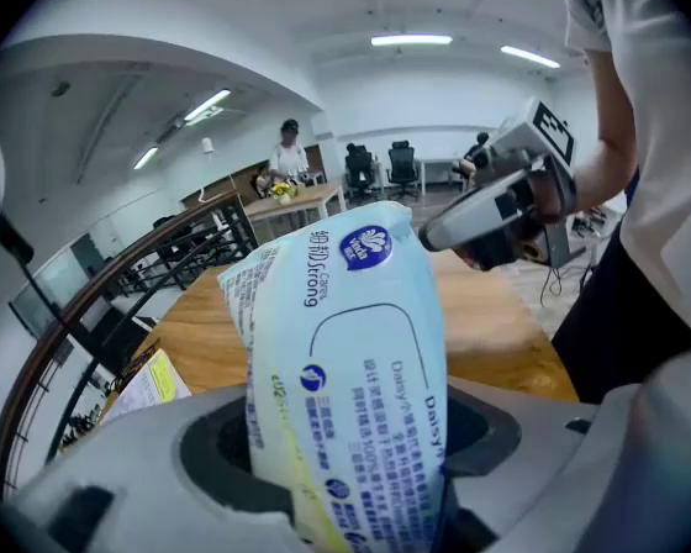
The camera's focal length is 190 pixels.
Query: At which pixel can you see the packet, and how far away, in m? If something is missing from the image, reply "unknown".
Result: (354, 379), 0.062 metres
Query: Find the distance between pixel (202, 278) and the camera. Answer in m.
Result: 0.640 metres
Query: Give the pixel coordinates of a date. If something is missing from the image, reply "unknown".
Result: unknown
Query: Report the depth value at pixel (486, 154). Answer in m.
Result: 0.145 metres
